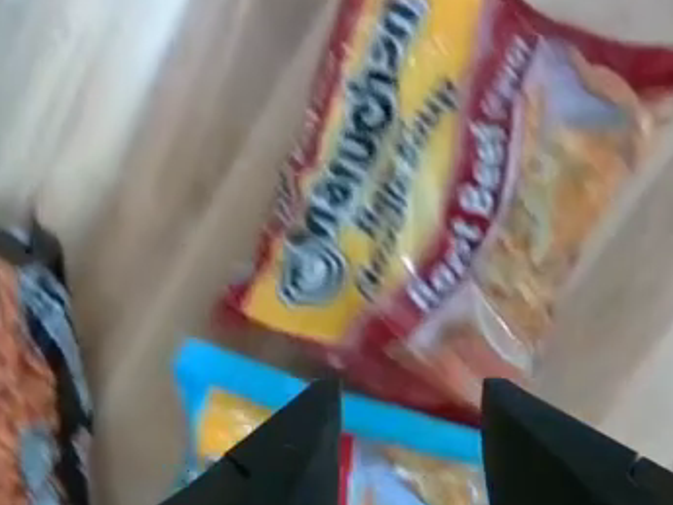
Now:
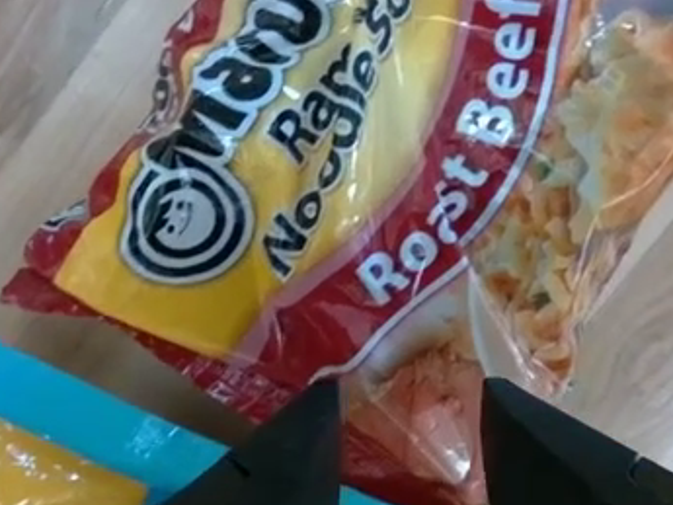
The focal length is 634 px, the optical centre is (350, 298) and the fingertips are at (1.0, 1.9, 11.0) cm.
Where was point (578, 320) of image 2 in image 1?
[547, 303]
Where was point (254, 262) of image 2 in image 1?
[351, 293]
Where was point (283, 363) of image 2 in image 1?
[370, 345]
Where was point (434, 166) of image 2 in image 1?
[448, 228]
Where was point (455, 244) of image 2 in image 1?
[464, 272]
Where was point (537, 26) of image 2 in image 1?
[502, 142]
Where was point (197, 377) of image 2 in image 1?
[325, 355]
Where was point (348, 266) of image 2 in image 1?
[403, 290]
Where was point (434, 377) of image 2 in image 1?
[457, 347]
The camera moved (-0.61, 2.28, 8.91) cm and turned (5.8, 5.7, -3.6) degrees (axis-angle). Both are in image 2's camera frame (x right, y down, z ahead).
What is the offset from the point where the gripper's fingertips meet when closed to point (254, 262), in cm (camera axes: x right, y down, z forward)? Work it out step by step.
Match in image 1: (351, 293)
Lens distortion: small
Without the rotation = (351, 293) rotated by (-5.8, -5.7, 3.6) degrees = (286, 356)
Parallax in y = 356 − 262 = 94 px
Pixels from centre = 356 − 298 = 58 px
Depth = (focal length × move down − pixels from centre × move ahead) / parallax = (634 × 2.28 − 58 × 8.91) / 94 = (1445.52 − 516.78) / 94 = 928.74 / 94 = 9.9 cm
Right of the camera = (x − centre x) × depth / focal length = (254 − 350) × 9.9 / 634 = -1.5 cm
Down from the camera = (y − centre y) × depth / focal length = (262 − 298) × 9.9 / 634 = -0.6 cm
From the fingertips = (right, down, depth) − fingertips = (-1.5, -0.6, 9.9) − (1.0, 1.9, 11.0) = (-2.5, -2.5, -1.1) cm
Is that point where the fingertips would close? no
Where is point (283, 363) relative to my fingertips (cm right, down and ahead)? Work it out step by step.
Match in image 1: (370, 345)
Lens distortion: small
Without the rotation = (370, 345) rotated by (-5.8, -5.7, 3.6) degrees = (302, 410)
Parallax in y = 410 − 363 = 47 px
Pixels from centre = 410 − 298 = 112 px
Depth = (focal length × move down − pixels from centre × move ahead) / parallax = (634 × 2.28 − 112 × 8.91) / 47 = (1445.52 − 997.92) / 47 = 447.6 / 47 = 9.5 cm
Right of the camera = (x − centre x) × depth / focal length = (283 − 350) × 9.5 / 634 = -1.0 cm
Down from the camera = (y − centre y) × depth / focal length = (363 − 298) × 9.5 / 634 = 1.0 cm
From the fingertips = (right, down, depth) − fingertips = (-1.0, 1.0, 9.5) − (1.0, 1.9, 11.0) = (-2.0, -0.9, -1.5) cm
Is that point where the fingertips would close? maybe
